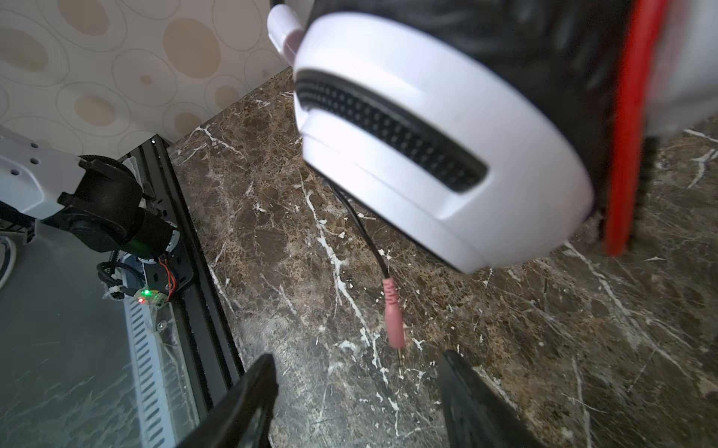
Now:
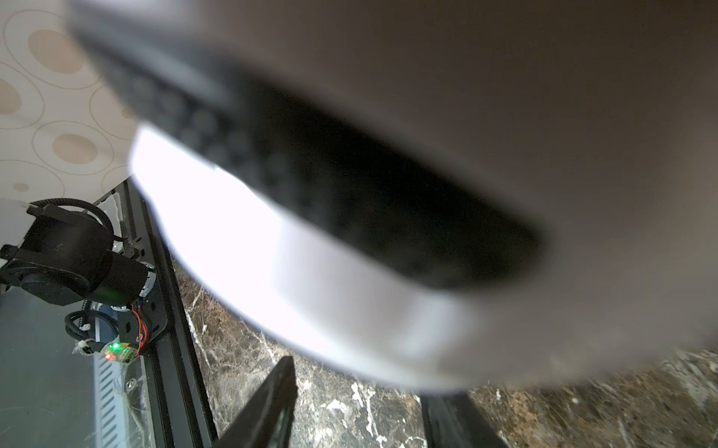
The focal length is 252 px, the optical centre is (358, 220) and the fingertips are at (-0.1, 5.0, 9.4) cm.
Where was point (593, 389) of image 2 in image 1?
[556, 336]
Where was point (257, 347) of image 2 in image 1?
[276, 298]
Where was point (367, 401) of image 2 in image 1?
[373, 342]
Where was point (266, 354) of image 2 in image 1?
[285, 303]
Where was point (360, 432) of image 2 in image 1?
[367, 365]
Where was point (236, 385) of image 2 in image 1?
[258, 327]
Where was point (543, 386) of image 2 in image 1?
[517, 332]
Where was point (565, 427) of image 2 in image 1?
[531, 363]
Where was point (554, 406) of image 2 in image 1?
[524, 347]
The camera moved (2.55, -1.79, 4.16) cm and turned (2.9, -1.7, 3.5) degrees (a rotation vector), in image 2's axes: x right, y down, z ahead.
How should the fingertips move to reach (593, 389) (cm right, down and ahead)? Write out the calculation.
Same point in image 1: (556, 336)
Lens distortion: small
Corrected for the turn = (556, 336) rotated by (-2.9, 1.7, -3.5) degrees = (581, 342)
Disparity in y = 342 − 389 = -47 px
Pixels from centre = 342 − 220 = 122 px
Depth = (focal length × move down − pixels from centre × move ahead) / disparity = (252 × (-1.79) − 122 × 4.16) / (-47) = (-451.08 − 507.52) / (-47) = -958.6 / (-47) = 20.4 cm
Right of the camera ≈ 19.1 cm
Down from the camera ≈ 12.9 cm
From the fingertips = (right, down, depth) − fingertips = (19.1, 12.9, 20.4) − (-0.1, 5.0, 9.4) = (19.2, 7.9, 11.0) cm
Is that point where the fingertips would close? no
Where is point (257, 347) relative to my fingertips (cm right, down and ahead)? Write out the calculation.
Same point in image 1: (276, 298)
Lens distortion: small
Corrected for the turn = (276, 298) rotated by (-2.9, 1.7, -3.5) degrees = (288, 316)
Disparity in x = 288 − 257 = 31 px
Pixels from centre = 288 − 358 = -70 px
Depth = (focal length × move right − pixels from centre × move ahead) / disparity = (252 × 2.55 − (-70) × 4.16) / 31 = (642.6 − (-291.2)) / 31 = 933.8 / 31 = 30.1 cm
Right of the camera ≈ -12.1 cm
Down from the camera ≈ 14.2 cm
From the fingertips = (right, down, depth) − fingertips = (-12.1, 14.2, 30.1) − (-0.1, 5.0, 9.4) = (-12.0, 9.2, 20.7) cm
Is that point where the fingertips would close? no
